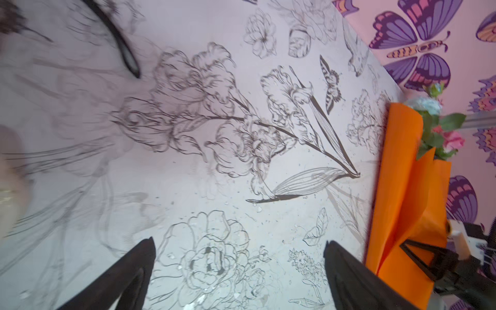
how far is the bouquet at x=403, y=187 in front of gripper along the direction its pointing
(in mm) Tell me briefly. About 217 millimeters, forward only.
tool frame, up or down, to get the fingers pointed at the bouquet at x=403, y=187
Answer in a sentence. Go down.
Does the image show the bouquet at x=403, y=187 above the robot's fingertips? Yes.
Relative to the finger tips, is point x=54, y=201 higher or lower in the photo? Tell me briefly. Point x=54, y=201 is higher in the photo.
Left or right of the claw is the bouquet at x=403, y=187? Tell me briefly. Right!
